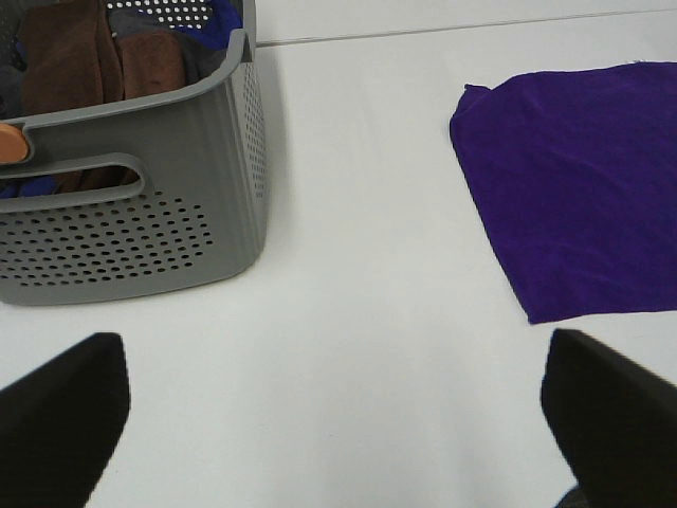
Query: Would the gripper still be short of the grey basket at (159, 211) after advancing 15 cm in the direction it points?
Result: yes
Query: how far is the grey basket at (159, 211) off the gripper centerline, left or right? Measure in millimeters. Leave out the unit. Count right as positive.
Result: -118
